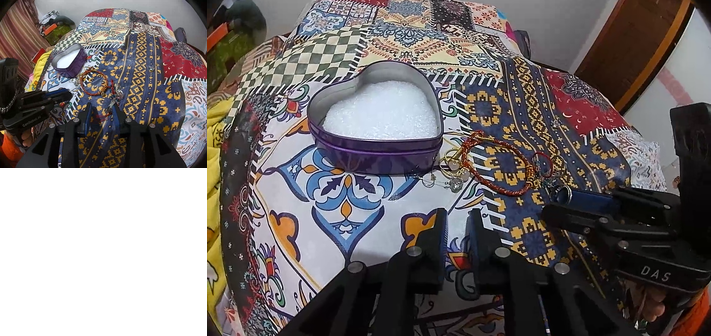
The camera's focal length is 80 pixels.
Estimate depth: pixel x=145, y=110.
Around 3.9 in.
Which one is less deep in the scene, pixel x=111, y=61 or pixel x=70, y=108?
Pixel x=70, y=108.
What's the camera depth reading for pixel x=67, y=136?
Around 2.1 in.
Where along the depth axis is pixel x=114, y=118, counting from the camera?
Around 3.7 in.
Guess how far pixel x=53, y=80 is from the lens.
Around 7.8 in.
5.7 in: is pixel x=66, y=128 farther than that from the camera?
Nope.
